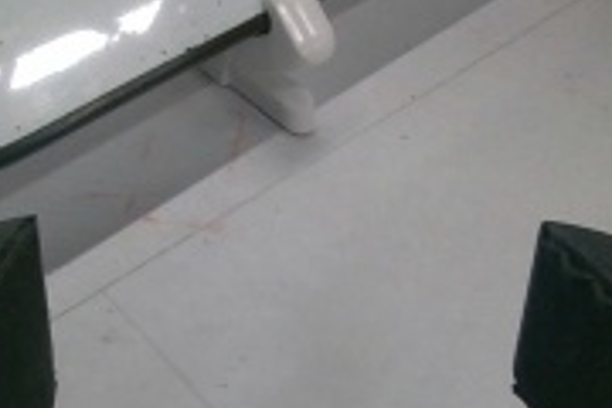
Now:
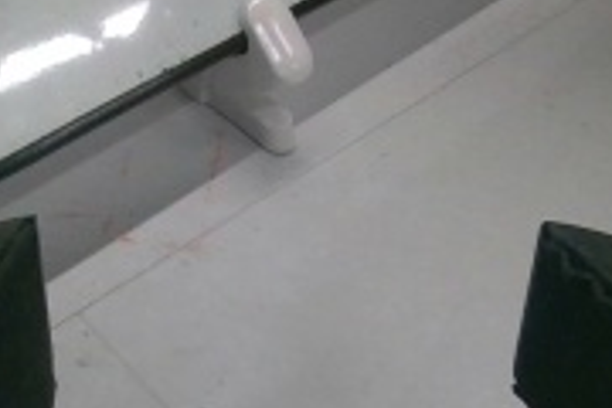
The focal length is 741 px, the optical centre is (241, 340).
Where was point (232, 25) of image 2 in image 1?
[255, 5]
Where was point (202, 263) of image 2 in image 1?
[224, 242]
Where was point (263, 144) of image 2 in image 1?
[284, 125]
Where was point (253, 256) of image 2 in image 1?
[274, 236]
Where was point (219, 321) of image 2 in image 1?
[241, 299]
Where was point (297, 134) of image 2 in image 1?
[318, 115]
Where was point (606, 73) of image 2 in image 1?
out of view
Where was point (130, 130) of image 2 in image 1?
[153, 111]
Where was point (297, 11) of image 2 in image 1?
out of view
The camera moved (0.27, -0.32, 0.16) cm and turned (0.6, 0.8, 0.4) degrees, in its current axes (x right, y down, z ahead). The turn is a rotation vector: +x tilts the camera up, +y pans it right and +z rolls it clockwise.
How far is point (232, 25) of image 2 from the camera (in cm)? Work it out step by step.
Same point in image 1: (255, 5)
Lens distortion: small
With the camera's turn undone = (255, 5) rotated by (-0.6, -0.8, -0.4) degrees = (242, 14)
Parallax in y = 14 - 25 = -11 px
Pixels from centre = 14 - 340 = -326 px
Depth = (focal length * move down - pixels from centre * move ahead) / parallax = (741 * (-0.32) - (-326) * 0.16) / (-11) = (-237.12 - (-52.16)) / (-11) = -184.96 / (-11) = 16.8 cm
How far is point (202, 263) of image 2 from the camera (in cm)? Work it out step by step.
Same point in image 1: (224, 242)
Lens distortion: small
With the camera's turn undone = (224, 242) rotated by (-0.6, -0.8, -0.4) degrees = (213, 250)
Parallax in y = 250 - 263 = -13 px
Pixels from centre = 250 - 340 = -90 px
Depth = (focal length * move down - pixels from centre * move ahead) / parallax = (741 * (-0.32) - (-90) * 0.16) / (-13) = (-237.12 - (-14.4)) / (-13) = -222.72 / (-13) = 17.1 cm
